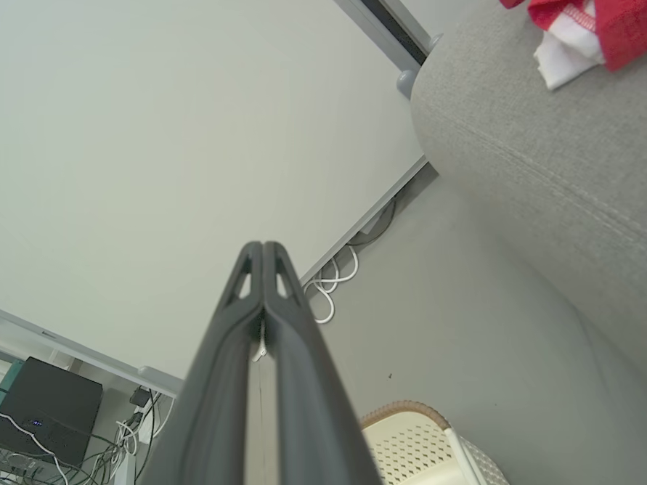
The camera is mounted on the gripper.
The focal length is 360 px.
Input: Which is nearer to the camera, would you say: pixel (490, 249) or pixel (421, 179)?
Output: pixel (490, 249)
Input: Depth reading at pixel (98, 351)?
Output: about 855 mm
Input: Which one is more distant from the lens: pixel (644, 127) or pixel (86, 309)?
Output: pixel (86, 309)
